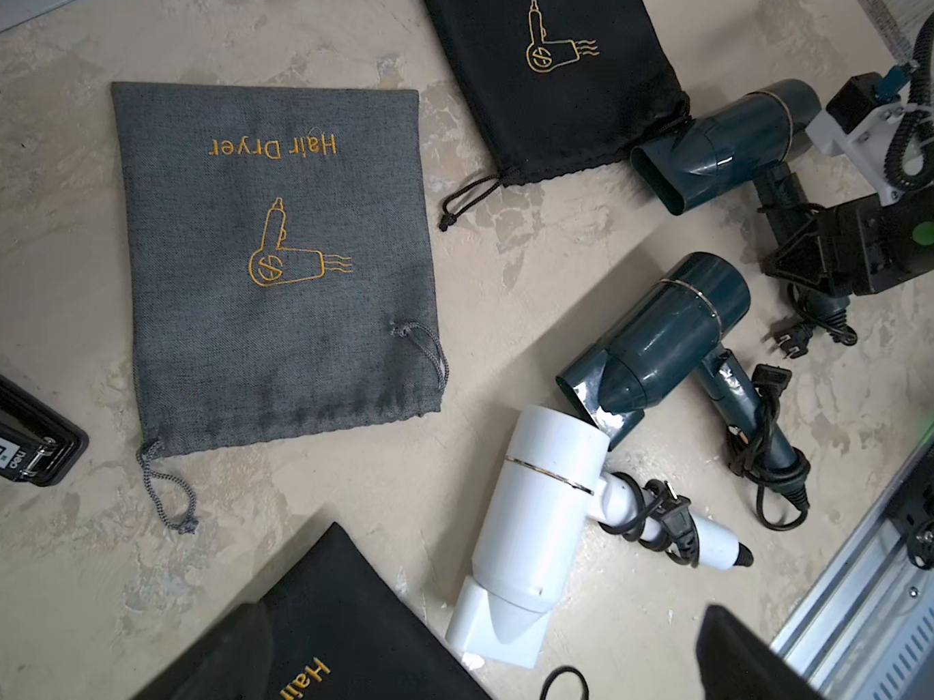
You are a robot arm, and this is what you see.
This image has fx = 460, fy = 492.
[request] Which side of centre, right or left, is the only one the grey pouch at pixel (286, 329) is present in?
1. right
2. left
[reply] 2. left
[request] Shifting the black pouch at pixel (559, 65) which way, left or right in the camera view, would widen the horizontal gap between it and the grey pouch at pixel (286, 329)?
1. right
2. left
[reply] 1. right
